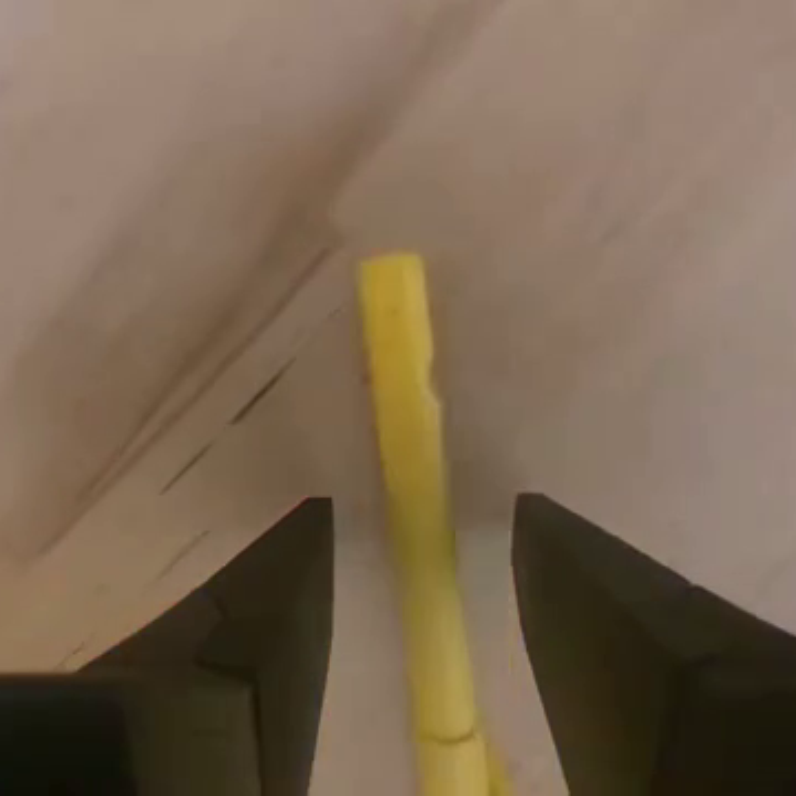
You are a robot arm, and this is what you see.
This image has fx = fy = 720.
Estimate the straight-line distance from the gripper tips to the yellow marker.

4.3 cm

